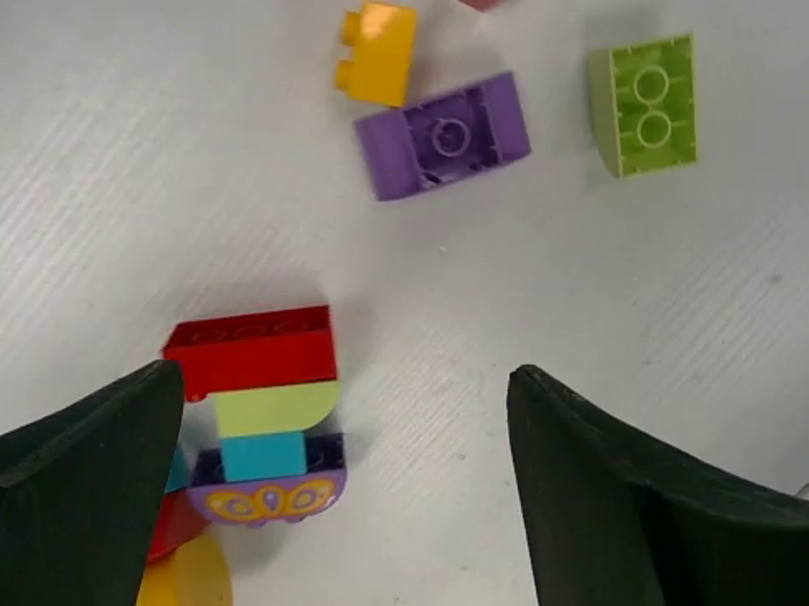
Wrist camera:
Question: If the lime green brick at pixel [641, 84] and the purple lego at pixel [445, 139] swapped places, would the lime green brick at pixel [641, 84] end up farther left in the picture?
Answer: yes

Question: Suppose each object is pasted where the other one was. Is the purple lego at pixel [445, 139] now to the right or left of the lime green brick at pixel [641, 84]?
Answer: right

